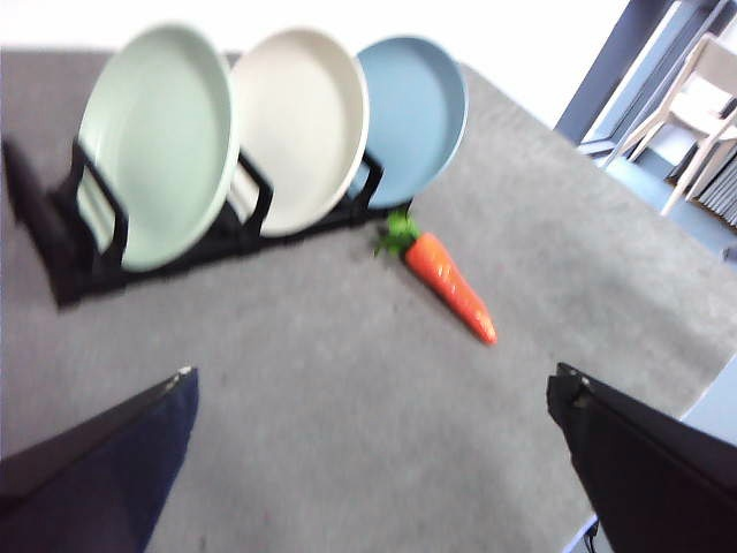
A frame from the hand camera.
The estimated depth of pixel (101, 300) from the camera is 17.3 inches.
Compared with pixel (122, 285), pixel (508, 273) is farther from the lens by 7.6 inches.
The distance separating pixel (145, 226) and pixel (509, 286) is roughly 15.8 inches.
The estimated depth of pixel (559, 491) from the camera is 17.6 inches.
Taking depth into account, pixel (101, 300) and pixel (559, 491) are 16.4 inches apart.
